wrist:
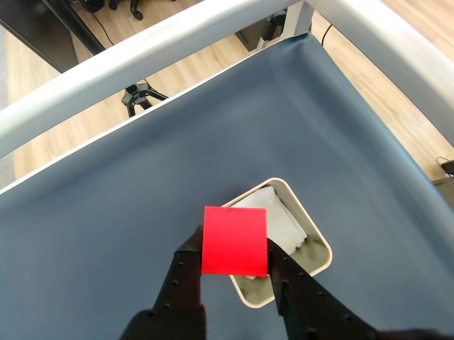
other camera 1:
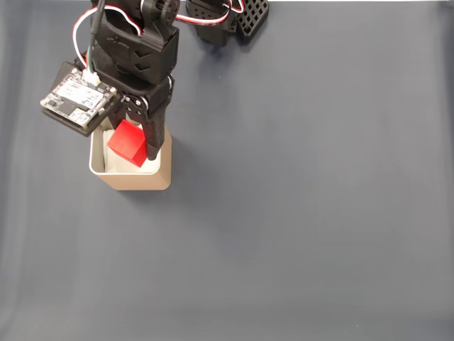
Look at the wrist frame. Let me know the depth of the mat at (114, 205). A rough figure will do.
About 210 mm
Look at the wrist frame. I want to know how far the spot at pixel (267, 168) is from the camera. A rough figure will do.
About 205 mm
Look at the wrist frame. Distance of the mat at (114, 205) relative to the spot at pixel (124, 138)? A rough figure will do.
About 83 mm
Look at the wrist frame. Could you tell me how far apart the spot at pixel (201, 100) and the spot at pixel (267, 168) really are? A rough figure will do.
About 116 mm
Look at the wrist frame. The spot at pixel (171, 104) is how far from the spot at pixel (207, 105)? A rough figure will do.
About 44 mm
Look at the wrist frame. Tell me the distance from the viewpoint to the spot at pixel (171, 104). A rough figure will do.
About 215 mm
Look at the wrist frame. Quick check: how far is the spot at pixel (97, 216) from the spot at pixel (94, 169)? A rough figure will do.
About 58 mm
